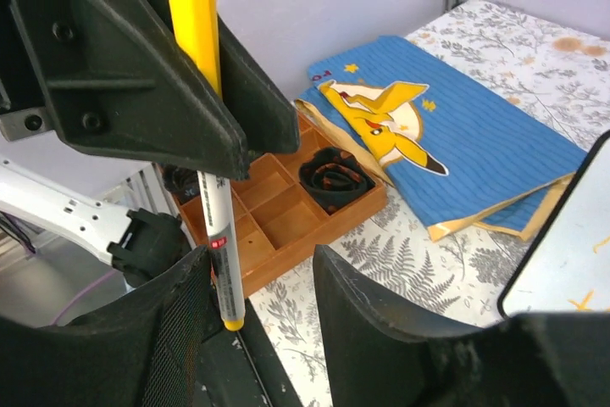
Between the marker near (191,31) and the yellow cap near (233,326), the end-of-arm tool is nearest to the yellow cap.
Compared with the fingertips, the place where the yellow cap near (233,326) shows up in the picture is lower.
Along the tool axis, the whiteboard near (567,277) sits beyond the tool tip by 0.080 m.
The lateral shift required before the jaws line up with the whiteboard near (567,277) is 0.274 m to the right.
